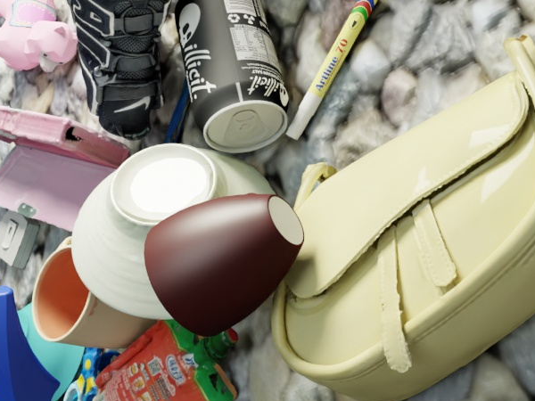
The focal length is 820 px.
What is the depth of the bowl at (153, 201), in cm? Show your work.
Opposite edges: (226, 154), (104, 303)
True size ≈ 15.4 cm
Size in the image = √((226 - 104)² + (303 - 154)²) = 193 px
Distance from the camera = focal length · true size / size in the image = 820 · 15.4 / 193 = 65.4 cm
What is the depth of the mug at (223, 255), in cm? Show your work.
Opposite edges: (155, 294), (300, 221)
True size ≈ 11.1 cm
Size in the image = √((300 - 155)² + (294 - 221)²) = 162 px
Distance from the camera = focal length · true size / size in the image = 820 · 11.1 / 162 = 56.2 cm
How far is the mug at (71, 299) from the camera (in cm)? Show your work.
Opposite edges: (43, 265), (126, 348)
True size ≈ 10.5 cm
Size in the image = √((126 - 43)² + (348 - 265)²) = 117 px
Distance from the camera = focal length · true size / size in the image = 820 · 10.5 / 117 = 73.6 cm
